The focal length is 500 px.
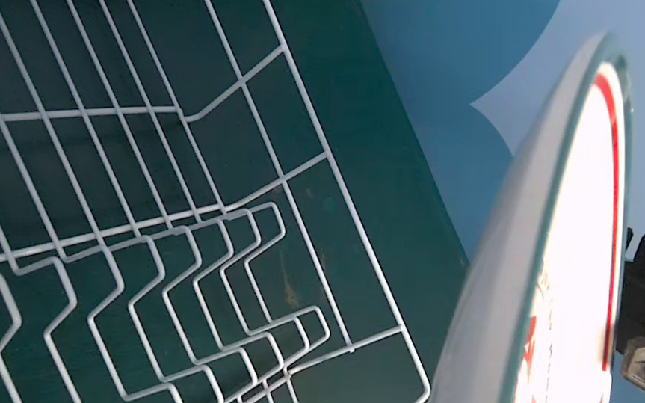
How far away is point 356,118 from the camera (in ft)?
2.046

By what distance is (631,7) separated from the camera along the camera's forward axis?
56.2cm

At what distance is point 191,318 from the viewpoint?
0.396m

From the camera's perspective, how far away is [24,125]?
36.3cm

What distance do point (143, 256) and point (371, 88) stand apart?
0.377 meters

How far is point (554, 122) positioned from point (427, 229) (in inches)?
23.08

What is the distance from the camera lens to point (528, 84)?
0.654 meters

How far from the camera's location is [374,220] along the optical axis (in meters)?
0.586

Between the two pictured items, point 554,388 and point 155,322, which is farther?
point 155,322

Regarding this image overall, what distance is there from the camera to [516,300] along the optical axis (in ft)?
0.209

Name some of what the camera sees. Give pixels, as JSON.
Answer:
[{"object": "plate", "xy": [537, 383]}]

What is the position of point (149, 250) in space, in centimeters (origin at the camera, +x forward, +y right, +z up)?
(39.0, -12.1, -3.6)

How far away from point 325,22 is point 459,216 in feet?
1.071

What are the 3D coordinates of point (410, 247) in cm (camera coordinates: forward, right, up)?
(61.6, 11.3, -5.7)

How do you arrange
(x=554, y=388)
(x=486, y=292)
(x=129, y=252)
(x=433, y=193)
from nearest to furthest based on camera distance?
1. (x=486, y=292)
2. (x=554, y=388)
3. (x=129, y=252)
4. (x=433, y=193)

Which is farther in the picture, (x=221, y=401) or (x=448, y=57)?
(x=448, y=57)

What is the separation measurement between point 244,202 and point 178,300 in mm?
103

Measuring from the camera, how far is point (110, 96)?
0.406 meters
